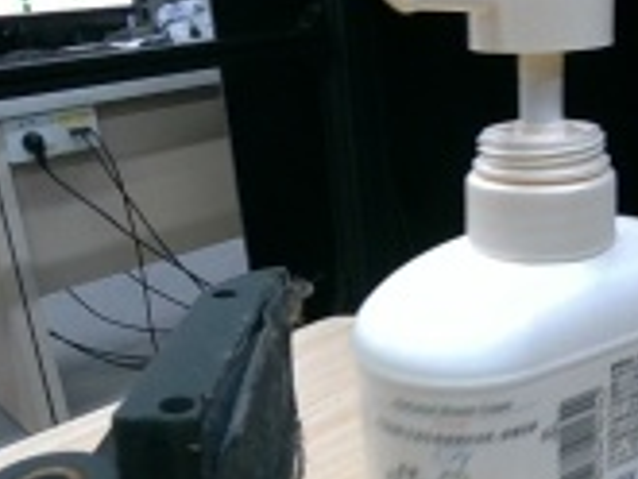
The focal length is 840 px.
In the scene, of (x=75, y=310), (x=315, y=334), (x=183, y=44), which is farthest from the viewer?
(x=75, y=310)

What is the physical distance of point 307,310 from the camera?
1.597 metres

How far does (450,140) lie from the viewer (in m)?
1.398

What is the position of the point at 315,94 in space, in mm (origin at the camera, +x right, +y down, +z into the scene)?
(-2, -247, 1460)

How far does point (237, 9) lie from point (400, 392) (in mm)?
1269

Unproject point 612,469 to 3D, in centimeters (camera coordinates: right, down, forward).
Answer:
(7.3, 5.7, 19.9)

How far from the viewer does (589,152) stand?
189 mm

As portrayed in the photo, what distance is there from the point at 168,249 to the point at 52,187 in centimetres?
25.5

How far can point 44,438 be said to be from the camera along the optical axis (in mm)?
513

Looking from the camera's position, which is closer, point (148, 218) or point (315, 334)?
point (315, 334)

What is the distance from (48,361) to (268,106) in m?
0.724

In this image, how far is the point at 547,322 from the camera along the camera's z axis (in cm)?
18.3

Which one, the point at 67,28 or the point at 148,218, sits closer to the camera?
the point at 148,218

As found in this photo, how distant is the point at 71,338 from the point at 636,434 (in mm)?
2157

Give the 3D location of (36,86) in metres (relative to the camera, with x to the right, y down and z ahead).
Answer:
(-0.368, -0.201, 1.172)

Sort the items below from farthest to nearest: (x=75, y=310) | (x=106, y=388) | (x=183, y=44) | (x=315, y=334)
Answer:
1. (x=75, y=310)
2. (x=106, y=388)
3. (x=183, y=44)
4. (x=315, y=334)

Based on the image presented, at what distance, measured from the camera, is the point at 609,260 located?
0.629ft

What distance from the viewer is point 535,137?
0.191 meters

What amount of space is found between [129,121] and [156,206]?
18.8 centimetres

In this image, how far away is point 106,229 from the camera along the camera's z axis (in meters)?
1.767

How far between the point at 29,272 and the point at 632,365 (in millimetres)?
1615

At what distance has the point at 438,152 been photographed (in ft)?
4.659
